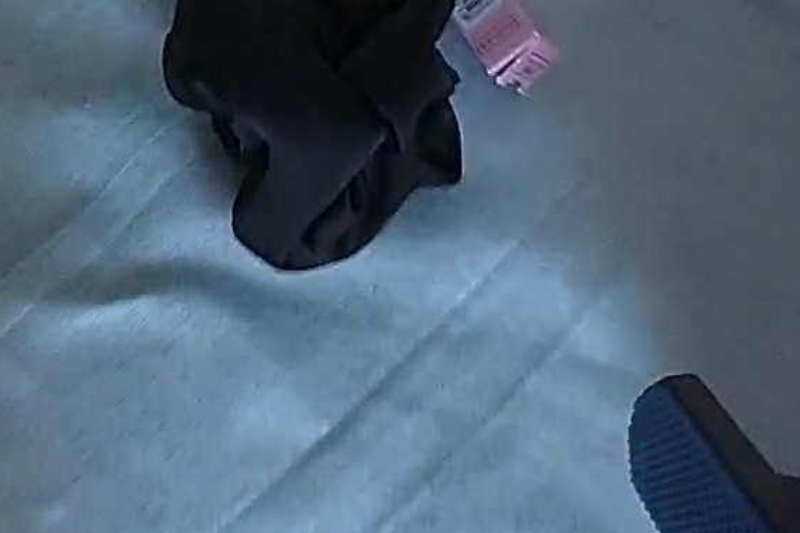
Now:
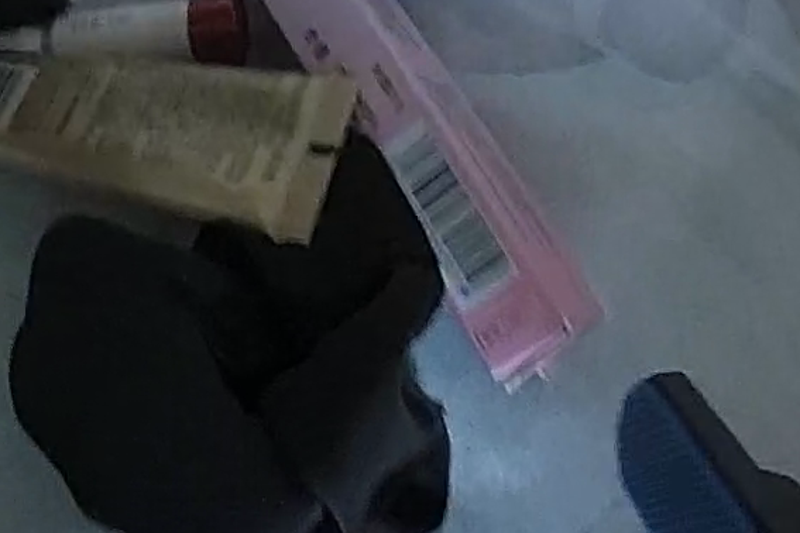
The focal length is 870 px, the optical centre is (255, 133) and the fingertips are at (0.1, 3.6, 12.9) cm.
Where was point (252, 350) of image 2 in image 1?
[331, 42]
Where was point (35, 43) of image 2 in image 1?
out of view
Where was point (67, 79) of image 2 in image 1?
out of view
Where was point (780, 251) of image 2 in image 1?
[686, 22]
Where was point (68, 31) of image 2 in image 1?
out of view
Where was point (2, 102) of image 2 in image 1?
out of view
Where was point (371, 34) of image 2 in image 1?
out of view
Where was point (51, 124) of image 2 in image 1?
out of view
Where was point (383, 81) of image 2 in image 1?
out of view
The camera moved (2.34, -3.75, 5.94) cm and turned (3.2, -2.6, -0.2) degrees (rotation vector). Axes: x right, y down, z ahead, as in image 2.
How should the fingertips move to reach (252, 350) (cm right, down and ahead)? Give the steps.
In image 1: (331, 42)
Lens distortion: small
Without the rotation = (331, 42) rotated by (-3.2, 2.6, 0.2) degrees = (371, 91)
Disparity in y = 91 - 350 = -259 px
Pixels from centre = 91 - 133 = -42 px
Depth = (focal length × move down - pixels from centre × move ahead) / disparity = (870 × (-3.75) - (-42) × 5.94) / (-259) = (-3262.5 - (-249.48)) / (-259) = -3013.02 / (-259) = 11.6 cm
Right of the camera = (x - centre x) × depth / focal length = (252 - 255) × 11.6 / 870 = 0.0 cm
Down from the camera = (y - centre y) × depth / focal length = (350 - 133) × 11.6 / 870 = 2.9 cm
From the fingertips = (right, down, depth) - fingertips = (0.0, 2.9, 11.6) - (0.1, 3.6, 12.9) = (-0.1, -0.7, -1.3) cm
Between the fingers? yes
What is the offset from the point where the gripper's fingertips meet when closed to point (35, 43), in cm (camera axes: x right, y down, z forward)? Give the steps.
In image 1: out of view, so can't triangulate
Depth by eye ≈ 15.9 cm
Right of the camera = (x - centre x) × depth / focal length = (35 - 255) × 15.9 / 870 = -4.0 cm
Down from the camera = (y - centre y) × depth / focal length = (43 - 133) × 15.9 / 870 = -1.6 cm
From the fingertips = (right, down, depth) - fingertips = (-4.0, -1.6, 15.9) - (0.1, 3.6, 12.9) = (-4.1, -5.2, 3.0) cm
Between the fingers? no
